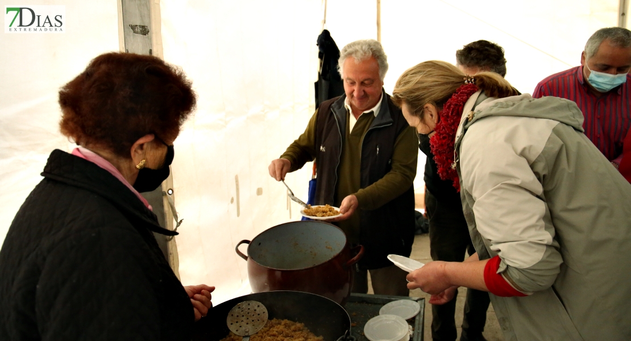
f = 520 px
What's the spatial distance between the red knit scarf seen at 448,133 and the large metal cooking pot seen at 302,260 in m? Tell me briefly.
Answer:
Around 0.81 meters.
What depth would a depth sensor at the camera report for the large metal cooking pot seen at 302,260 in m? Tell me briefly.
Answer:
Roughly 2.14 meters from the viewpoint.
Which is closest to the camera between the black face mask seen at 154,175 and the pink scarf seen at 109,169? Answer in a sentence.
Answer:
The closer one is the pink scarf.
From end to end, how long is the large metal cooking pot seen at 302,260 in m? Tell me briefly.
Answer:
Maybe 0.47 meters.
